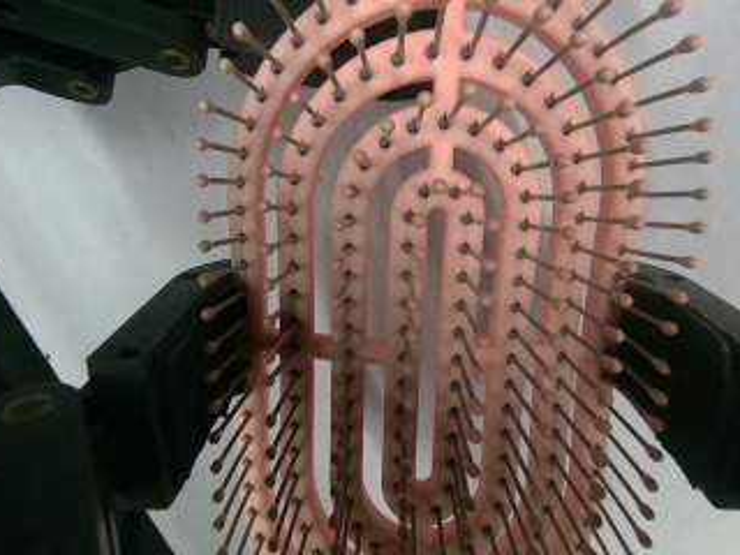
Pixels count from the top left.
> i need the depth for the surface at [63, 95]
About 101 millimetres
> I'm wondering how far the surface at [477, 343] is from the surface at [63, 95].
About 94 millimetres
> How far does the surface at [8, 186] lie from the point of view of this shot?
About 136 millimetres
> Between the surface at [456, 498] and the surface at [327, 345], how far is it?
About 35 millimetres
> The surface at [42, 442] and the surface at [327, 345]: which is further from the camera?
The surface at [327, 345]
